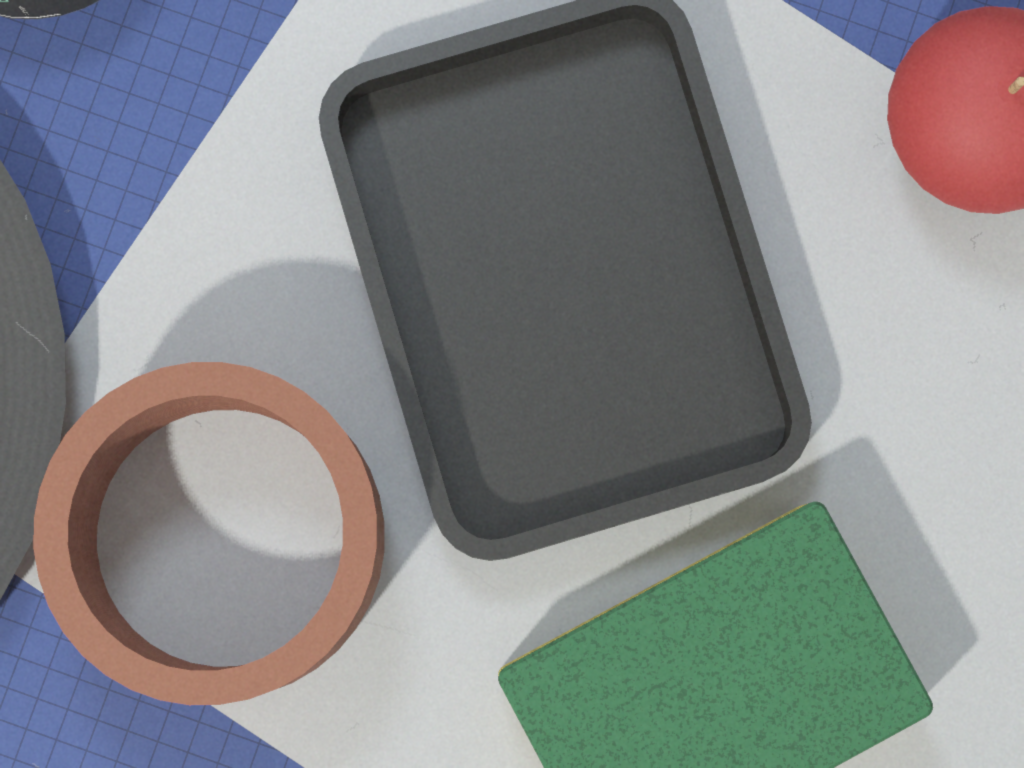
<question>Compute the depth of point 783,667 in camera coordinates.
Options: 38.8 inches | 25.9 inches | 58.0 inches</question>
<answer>25.9 inches</answer>
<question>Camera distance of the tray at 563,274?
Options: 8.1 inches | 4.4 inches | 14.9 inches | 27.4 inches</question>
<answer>27.4 inches</answer>
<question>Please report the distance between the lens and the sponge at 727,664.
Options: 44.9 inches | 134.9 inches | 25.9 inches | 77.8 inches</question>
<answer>25.9 inches</answer>
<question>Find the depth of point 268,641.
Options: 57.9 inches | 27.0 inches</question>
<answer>27.0 inches</answer>
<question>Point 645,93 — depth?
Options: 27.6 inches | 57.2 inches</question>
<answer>27.6 inches</answer>
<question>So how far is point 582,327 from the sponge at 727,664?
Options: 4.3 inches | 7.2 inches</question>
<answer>4.3 inches</answer>
